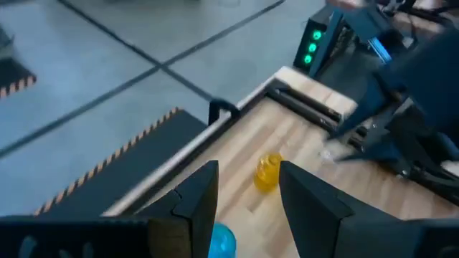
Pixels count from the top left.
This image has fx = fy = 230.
In a Cartesian frame with y pointing up over the image, would subtracting the y of the teal vase near (223, 240) from the y of the amber vase near (267, 172) give a negative or positive number?
positive
Splitting the photo into two halves along a vertical line through the gripper, is the amber vase near (267, 172) missing from the right or left part?
left
